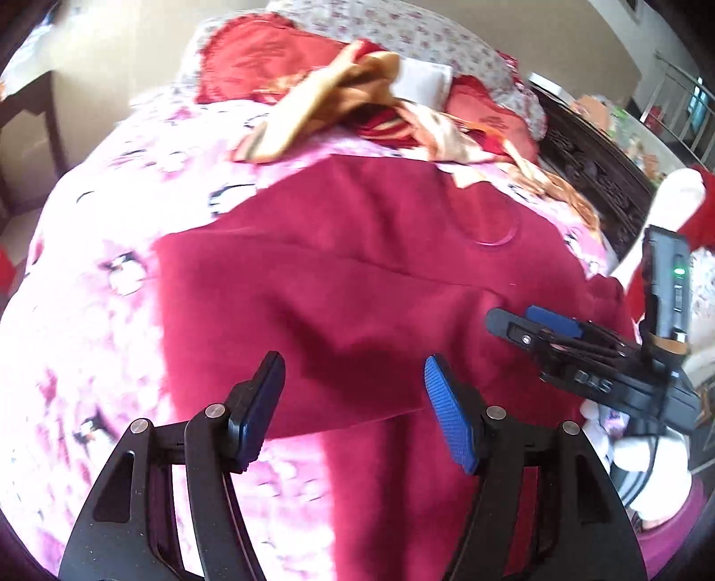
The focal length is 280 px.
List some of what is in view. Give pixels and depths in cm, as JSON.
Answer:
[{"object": "pink penguin-print cover", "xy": [133, 223], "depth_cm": 18.5}]

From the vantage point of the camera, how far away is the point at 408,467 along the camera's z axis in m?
0.150

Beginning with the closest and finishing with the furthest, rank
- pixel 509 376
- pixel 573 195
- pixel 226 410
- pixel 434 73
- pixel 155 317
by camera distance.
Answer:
pixel 226 410, pixel 155 317, pixel 509 376, pixel 573 195, pixel 434 73

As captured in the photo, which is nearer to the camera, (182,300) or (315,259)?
(182,300)

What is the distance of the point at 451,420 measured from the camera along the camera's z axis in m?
0.084

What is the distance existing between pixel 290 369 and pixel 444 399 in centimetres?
9.3

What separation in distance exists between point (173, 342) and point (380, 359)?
0.441 feet

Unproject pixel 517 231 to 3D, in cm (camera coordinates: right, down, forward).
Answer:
(16.9, -6.4, 24.5)

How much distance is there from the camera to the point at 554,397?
0.191 metres

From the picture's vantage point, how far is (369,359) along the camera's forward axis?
17.0 cm

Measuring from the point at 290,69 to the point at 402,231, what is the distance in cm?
55.6

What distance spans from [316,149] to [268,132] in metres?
0.055

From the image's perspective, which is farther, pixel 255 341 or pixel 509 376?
pixel 509 376

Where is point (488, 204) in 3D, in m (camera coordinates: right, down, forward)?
(0.140, -0.092, 0.251)

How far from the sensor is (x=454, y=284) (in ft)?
0.712

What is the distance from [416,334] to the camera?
0.605 ft

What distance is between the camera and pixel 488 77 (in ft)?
2.177

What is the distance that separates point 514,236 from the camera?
24.2 cm
